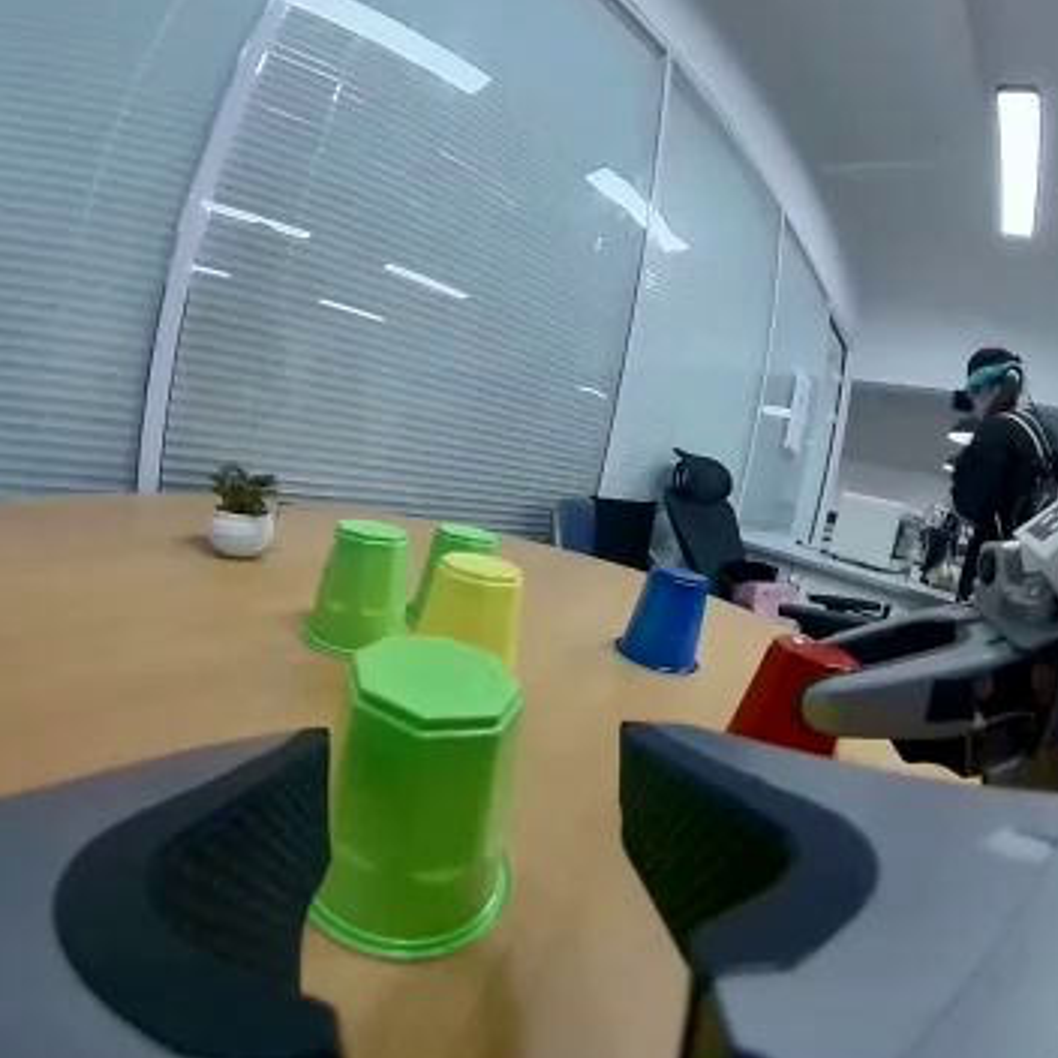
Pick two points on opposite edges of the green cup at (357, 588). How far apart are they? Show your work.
True size ≈ 5.1 cm
Opposite edges: (324, 577), (401, 602)
Size in the image = √((401 - 324)² + (602 - 577)²) = 81 px
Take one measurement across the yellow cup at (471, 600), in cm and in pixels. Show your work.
True size ≈ 4.9 cm
Opposite edges: (433, 586), (518, 618)
Size in the image = √((518 - 433)² + (618 - 586)²) = 91 px
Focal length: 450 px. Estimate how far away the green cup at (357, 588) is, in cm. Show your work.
Depth = focal length × true size / size in the image = 450 × 5.1 / 81 = 28.3 cm
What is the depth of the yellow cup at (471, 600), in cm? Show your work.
Depth = focal length × true size / size in the image = 450 × 4.9 / 91 = 24.2 cm
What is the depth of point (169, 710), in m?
0.172
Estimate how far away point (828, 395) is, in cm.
295.5
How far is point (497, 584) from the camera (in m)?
0.238
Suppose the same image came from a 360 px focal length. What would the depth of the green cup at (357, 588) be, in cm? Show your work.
Depth = focal length × true size / size in the image = 360 × 5.1 / 81 = 22.7 cm
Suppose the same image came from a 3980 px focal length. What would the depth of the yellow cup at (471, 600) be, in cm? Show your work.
Depth = focal length × true size / size in the image = 3980 × 4.9 / 91 = 214.3 cm
